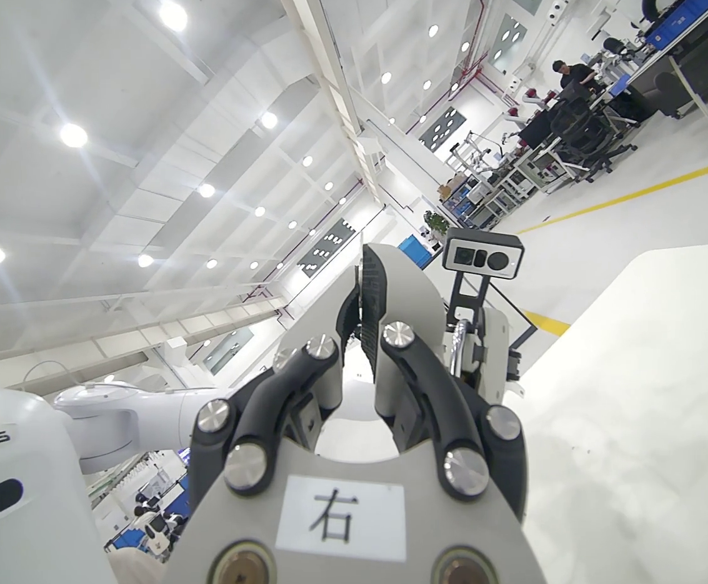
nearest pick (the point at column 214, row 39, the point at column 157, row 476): The point at column 214, row 39.
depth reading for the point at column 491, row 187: 5.69 meters.
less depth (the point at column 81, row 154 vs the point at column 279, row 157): The point at column 81, row 154.
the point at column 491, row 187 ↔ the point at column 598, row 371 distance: 6.16 meters.
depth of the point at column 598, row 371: 0.42 meters.
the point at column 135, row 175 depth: 2.88 meters.
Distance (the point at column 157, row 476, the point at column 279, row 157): 5.29 meters.
